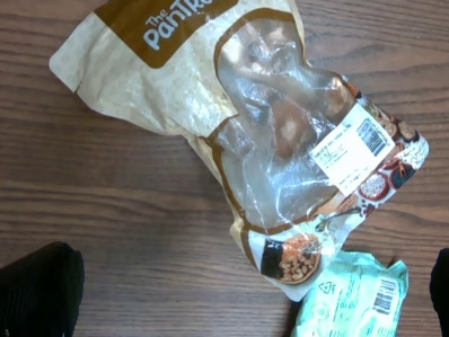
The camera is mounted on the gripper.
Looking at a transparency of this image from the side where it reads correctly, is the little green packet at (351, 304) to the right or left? Right
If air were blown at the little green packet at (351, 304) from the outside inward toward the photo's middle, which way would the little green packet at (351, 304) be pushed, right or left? Left
